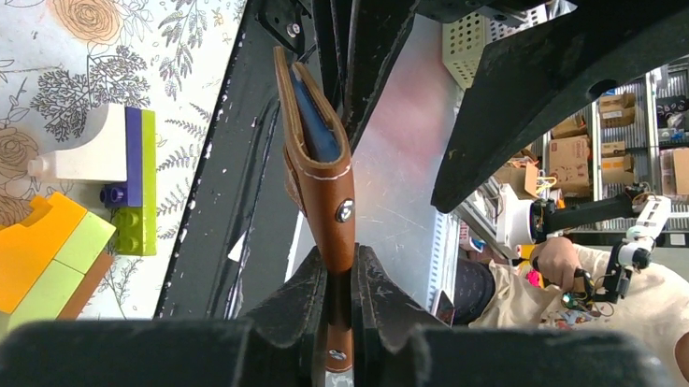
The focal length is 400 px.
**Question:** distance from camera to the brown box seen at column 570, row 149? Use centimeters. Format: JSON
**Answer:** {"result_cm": 372.2}

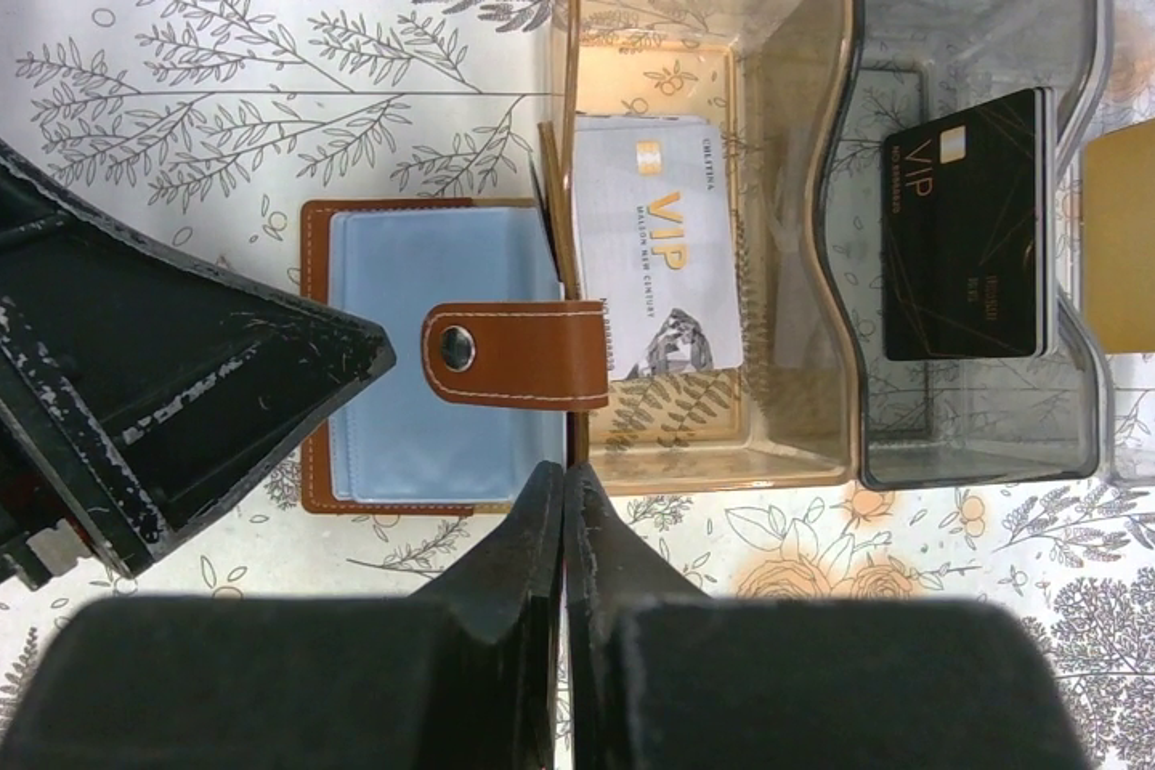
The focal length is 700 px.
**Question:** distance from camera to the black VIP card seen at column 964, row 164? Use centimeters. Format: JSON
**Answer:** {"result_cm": 23.0}

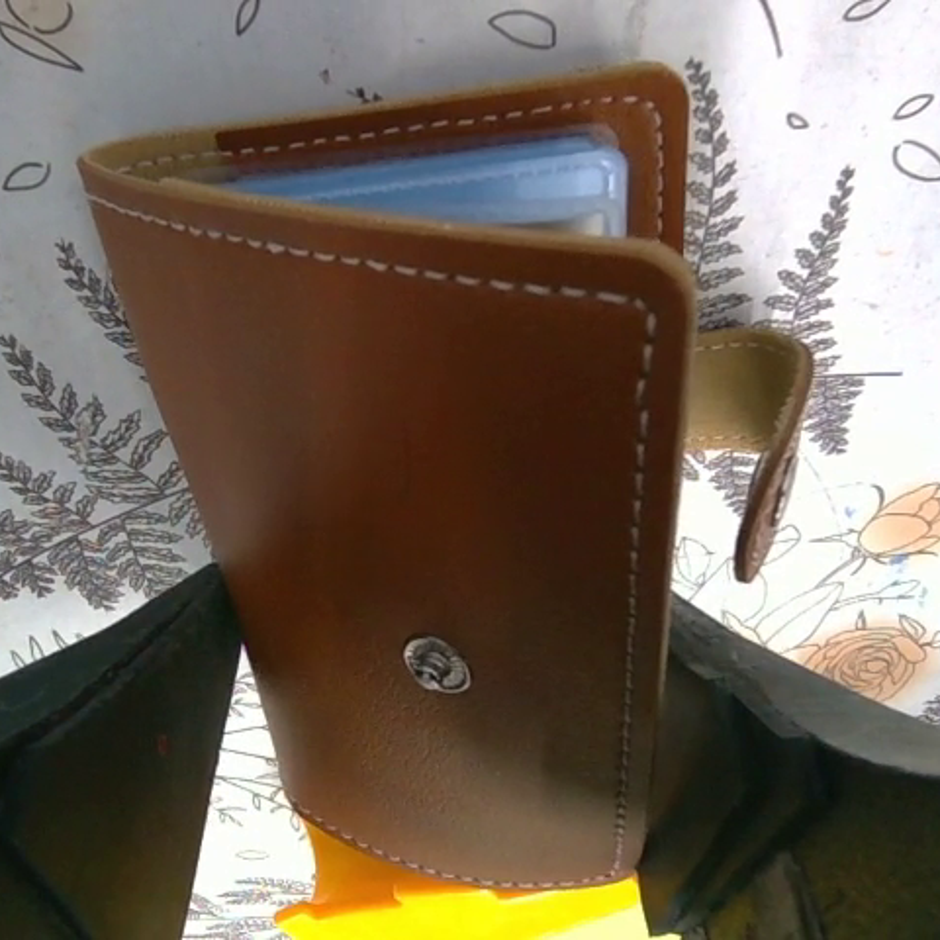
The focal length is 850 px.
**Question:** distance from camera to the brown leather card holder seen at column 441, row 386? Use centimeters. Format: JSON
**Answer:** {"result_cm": 8.1}

